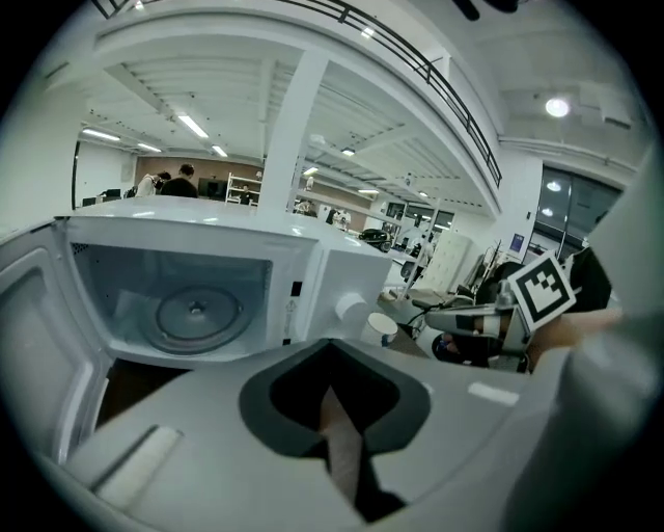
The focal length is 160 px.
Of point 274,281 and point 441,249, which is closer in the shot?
point 274,281

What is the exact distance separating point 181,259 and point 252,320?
236 millimetres

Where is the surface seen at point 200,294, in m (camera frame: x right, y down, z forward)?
(-0.282, 0.065, 0.291)

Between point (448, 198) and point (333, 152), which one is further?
point (448, 198)

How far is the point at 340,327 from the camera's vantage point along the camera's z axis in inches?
7.84

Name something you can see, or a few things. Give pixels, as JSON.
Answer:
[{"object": "glass plate", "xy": [195, 311]}]

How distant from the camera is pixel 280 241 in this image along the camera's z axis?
15.4cm

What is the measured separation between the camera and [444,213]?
444.1 centimetres

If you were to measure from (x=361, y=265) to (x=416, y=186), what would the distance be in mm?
5120

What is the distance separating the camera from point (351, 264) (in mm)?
163

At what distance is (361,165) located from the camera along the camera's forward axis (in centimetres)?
124.2

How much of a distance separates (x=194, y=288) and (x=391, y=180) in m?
1.72

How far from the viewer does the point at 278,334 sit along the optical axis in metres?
0.21

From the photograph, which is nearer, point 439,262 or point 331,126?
point 331,126

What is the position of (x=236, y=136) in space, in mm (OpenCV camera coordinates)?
(-2296, -3235, 2942)

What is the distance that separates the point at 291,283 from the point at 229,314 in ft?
0.64

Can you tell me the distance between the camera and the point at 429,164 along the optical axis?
246.0cm

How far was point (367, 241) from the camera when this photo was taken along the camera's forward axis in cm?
170.3
